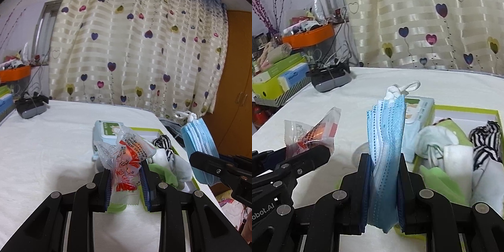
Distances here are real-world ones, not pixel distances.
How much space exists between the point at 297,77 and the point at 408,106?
1.828ft

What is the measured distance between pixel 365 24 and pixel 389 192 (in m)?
0.753

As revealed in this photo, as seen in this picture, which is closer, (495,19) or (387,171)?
(387,171)

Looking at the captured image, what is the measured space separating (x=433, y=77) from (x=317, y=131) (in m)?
0.484

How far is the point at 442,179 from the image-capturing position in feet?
0.752

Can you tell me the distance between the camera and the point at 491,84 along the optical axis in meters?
0.473

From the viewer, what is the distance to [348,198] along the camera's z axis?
0.255ft

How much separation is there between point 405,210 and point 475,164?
0.732 feet

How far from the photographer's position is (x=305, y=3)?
0.835 m

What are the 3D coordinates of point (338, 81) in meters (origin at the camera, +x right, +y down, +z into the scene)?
(-0.142, -0.157, 0.630)

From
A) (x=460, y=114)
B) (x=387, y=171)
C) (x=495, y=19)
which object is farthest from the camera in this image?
(x=495, y=19)

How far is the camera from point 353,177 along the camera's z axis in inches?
3.79

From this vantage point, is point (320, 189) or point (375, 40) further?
point (375, 40)

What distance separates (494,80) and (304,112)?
0.621 meters

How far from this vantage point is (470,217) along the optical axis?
0.224 ft

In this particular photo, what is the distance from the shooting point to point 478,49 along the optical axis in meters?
0.629

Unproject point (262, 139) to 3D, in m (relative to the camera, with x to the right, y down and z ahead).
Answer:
(-0.351, 0.046, 0.479)

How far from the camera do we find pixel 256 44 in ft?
3.279

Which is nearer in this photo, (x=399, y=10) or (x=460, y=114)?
(x=460, y=114)

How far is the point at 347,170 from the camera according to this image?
1.130 ft

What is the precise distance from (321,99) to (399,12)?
480mm

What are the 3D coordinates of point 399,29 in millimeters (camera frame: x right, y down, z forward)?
(93, -408, 695)

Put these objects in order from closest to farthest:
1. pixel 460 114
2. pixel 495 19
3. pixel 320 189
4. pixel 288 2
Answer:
1. pixel 320 189
2. pixel 460 114
3. pixel 495 19
4. pixel 288 2
